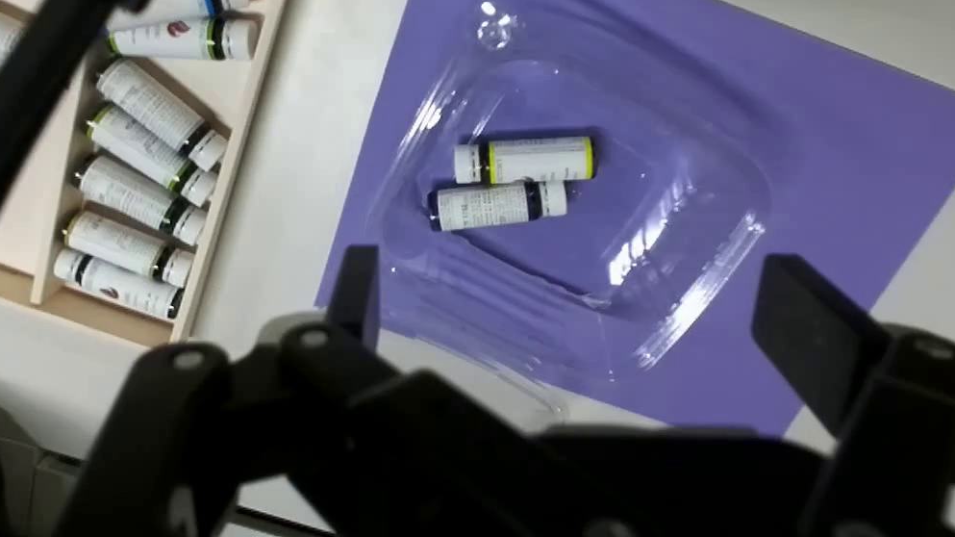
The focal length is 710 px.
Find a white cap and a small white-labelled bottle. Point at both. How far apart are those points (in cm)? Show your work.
White cap: pixel (467, 167), depth ≈ 39.4 cm
Small white-labelled bottle: pixel (142, 294), depth ≈ 43.6 cm
Difference across the image ≈ 21.3 cm
Depth difference = 43.6 − 39.4 = 4.2 cm
Distance = √(difference across the image² + depth difference²) = √(21.3² + 4.2²) = 21.7 cm
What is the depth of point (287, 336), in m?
0.115
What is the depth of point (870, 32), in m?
0.375
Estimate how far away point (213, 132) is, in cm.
40.2
